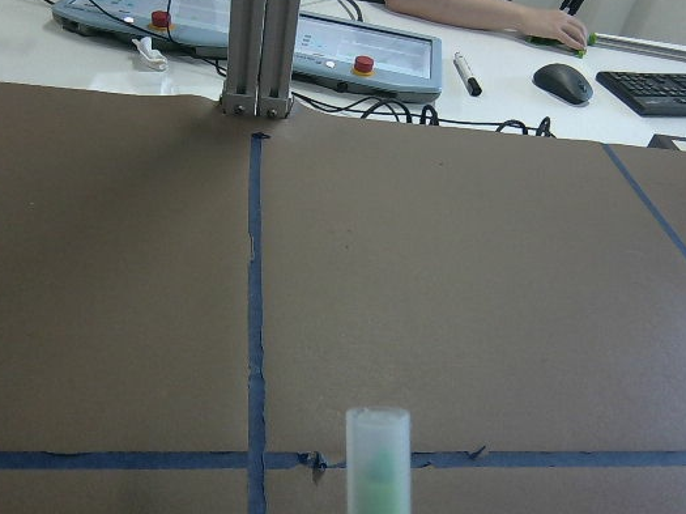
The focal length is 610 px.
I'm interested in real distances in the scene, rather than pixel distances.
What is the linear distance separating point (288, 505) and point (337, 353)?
0.360ft

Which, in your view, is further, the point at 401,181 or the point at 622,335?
the point at 401,181

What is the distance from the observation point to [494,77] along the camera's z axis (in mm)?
1055

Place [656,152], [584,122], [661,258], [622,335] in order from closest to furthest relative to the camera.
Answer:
[622,335]
[661,258]
[656,152]
[584,122]

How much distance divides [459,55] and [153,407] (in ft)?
2.973

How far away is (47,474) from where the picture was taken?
314 mm

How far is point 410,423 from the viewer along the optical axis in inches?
14.81

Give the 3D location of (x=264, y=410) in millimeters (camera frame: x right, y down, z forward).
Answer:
(-47, 91, 365)

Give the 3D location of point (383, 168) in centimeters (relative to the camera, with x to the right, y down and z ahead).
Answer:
(3.9, -8.6, 58.8)

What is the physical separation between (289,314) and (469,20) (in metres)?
0.974

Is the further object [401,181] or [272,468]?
[401,181]

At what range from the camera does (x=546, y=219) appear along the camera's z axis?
57.1 centimetres

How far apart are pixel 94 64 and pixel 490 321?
0.679m

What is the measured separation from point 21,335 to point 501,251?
14.51 inches

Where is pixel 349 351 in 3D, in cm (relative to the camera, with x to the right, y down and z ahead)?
(0.4, 6.3, 41.1)

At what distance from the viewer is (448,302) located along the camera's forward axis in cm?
46.3

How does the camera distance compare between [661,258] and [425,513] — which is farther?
[661,258]

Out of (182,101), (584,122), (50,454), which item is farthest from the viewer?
(584,122)

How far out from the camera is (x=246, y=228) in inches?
19.19

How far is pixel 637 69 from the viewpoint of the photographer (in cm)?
120.2

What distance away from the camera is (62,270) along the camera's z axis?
1.381 feet

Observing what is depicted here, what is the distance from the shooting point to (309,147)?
1.946 feet

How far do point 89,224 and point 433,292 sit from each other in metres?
0.267
